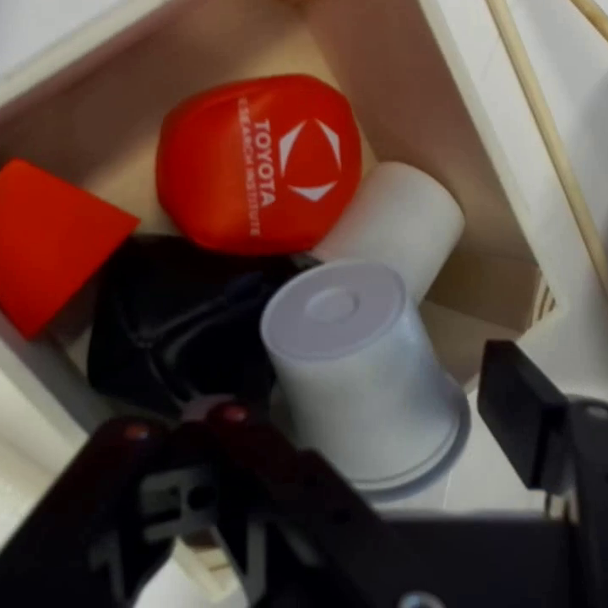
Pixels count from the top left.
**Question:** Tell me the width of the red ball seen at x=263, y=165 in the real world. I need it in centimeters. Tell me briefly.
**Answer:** Something like 5.8 cm.

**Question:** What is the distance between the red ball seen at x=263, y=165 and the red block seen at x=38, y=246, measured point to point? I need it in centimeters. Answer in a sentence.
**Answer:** That's roughly 6.0 cm.

